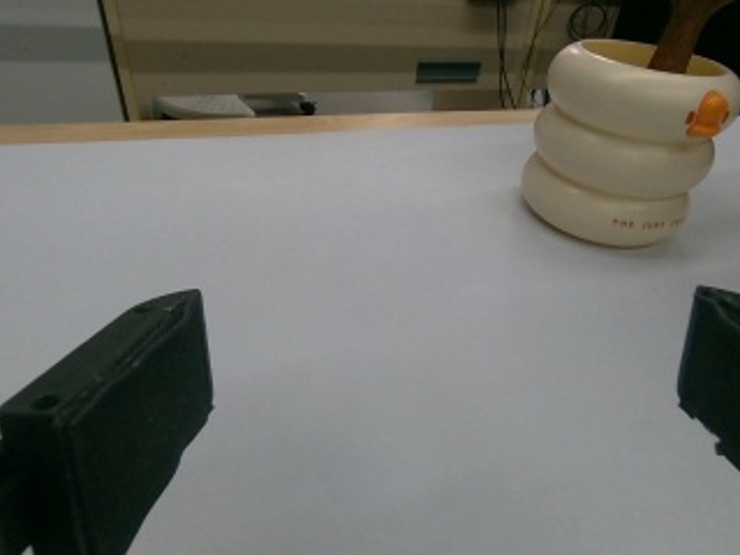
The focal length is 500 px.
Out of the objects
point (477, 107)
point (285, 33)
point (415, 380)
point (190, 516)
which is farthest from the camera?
point (477, 107)

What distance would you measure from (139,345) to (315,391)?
0.127m

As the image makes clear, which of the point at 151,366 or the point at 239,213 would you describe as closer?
the point at 151,366

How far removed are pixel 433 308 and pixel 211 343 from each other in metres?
0.100

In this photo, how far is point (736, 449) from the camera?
0.079 m

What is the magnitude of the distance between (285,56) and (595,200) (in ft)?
4.132

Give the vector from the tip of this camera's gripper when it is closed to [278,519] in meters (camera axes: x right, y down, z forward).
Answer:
(-0.042, 0.066, 0.039)

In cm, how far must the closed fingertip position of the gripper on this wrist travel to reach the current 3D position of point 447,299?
13.2

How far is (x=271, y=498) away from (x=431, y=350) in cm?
8.9

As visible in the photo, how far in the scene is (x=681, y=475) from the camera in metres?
0.171

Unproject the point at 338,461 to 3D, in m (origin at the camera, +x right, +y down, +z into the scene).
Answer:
(-0.010, 0.062, 0.169)

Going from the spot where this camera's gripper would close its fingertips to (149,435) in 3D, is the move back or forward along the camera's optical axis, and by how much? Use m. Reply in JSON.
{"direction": "back", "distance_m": 0.042}

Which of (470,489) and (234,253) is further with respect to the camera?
(234,253)

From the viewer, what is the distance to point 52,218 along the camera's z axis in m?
0.277

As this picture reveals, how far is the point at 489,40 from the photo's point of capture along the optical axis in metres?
1.480

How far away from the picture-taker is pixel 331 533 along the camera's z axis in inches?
5.90

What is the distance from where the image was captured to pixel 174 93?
132.3 cm

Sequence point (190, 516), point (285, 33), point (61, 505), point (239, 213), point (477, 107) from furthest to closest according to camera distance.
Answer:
point (477, 107) → point (285, 33) → point (239, 213) → point (190, 516) → point (61, 505)

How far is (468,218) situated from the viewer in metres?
0.309

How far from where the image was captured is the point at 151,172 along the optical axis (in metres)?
0.330

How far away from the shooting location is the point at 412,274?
0.849ft

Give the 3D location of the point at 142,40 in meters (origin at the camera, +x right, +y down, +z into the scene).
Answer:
(-0.548, -0.572, 1.227)

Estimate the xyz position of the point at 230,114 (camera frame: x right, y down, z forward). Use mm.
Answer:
(-495, -580, 1803)

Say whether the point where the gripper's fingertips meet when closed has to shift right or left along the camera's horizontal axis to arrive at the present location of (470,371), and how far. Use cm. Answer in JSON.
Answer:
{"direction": "right", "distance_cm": 2.7}

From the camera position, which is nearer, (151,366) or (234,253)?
(151,366)

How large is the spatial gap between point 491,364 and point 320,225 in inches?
5.18

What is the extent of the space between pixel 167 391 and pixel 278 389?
0.120 meters
